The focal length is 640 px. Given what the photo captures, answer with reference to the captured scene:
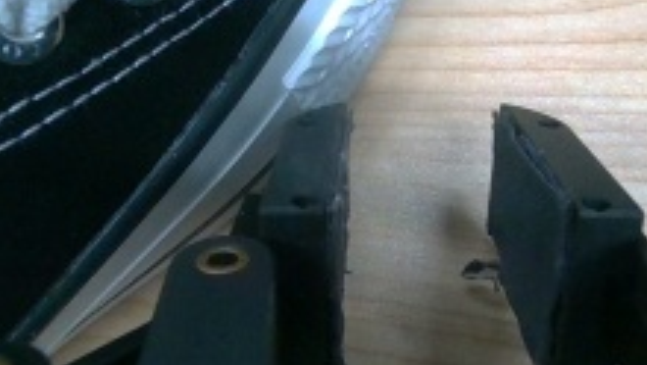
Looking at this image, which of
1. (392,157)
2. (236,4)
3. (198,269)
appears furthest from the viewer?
(392,157)

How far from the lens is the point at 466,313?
11.1 centimetres

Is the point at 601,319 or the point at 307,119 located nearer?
the point at 601,319

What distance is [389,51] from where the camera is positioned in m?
0.13

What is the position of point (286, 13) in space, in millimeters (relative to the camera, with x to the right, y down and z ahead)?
(-6, -26, 99)

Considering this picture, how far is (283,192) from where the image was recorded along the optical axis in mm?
74

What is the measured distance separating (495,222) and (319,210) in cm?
5.0

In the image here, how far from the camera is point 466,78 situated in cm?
12.8

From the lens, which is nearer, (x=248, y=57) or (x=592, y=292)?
(x=592, y=292)

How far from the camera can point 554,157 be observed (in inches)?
3.18

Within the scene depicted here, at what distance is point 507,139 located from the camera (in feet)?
0.30

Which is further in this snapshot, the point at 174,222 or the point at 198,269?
the point at 174,222

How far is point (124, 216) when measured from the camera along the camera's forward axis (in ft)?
0.28

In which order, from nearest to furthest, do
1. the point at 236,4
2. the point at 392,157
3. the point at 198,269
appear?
1. the point at 198,269
2. the point at 236,4
3. the point at 392,157

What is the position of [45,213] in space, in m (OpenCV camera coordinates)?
(-0.033, 0.004, 0.078)

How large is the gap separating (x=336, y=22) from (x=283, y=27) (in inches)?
0.41

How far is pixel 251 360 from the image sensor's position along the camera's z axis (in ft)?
0.19

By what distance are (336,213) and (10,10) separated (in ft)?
0.14

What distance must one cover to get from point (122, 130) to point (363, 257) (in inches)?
1.96

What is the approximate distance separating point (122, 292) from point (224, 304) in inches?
1.49

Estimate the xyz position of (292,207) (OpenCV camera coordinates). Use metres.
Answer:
(-0.003, 0.003, 0.071)

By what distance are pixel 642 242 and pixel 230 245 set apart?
46 mm

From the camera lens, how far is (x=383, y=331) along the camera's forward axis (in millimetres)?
110
